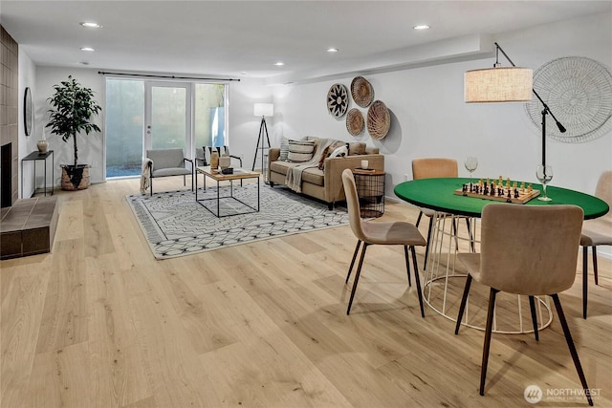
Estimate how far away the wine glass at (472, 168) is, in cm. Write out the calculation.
Endpoints: (471, 156), (471, 178)
Real size ~ 16.3 cm
Apparent size = 178 - 156 = 22 px
Focal length ~ 390 px
Distance from the camera = focal length * real size / apparent size = 390 * 16.3 / 22 = 289.0 cm
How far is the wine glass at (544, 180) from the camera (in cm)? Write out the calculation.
Endpoints: (546, 165), (545, 201)
Real size ~ 22.7 cm
Apparent size = sqrt((546 - 545)**2 + (201 - 165)**2) = 36 px
Distance from the camera = focal length * real size / apparent size = 390 * 22.7 / 36 = 245.9 cm
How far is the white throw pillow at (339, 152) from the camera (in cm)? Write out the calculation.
Endpoints: (330, 153), (348, 152)
Real size ~ 26.3 cm
Apparent size = sqrt((348 - 330)**2 + (153 - 152)**2) = 18 px
Distance from the camera = focal length * real size / apparent size = 390 * 26.3 / 18 = 569.8 cm
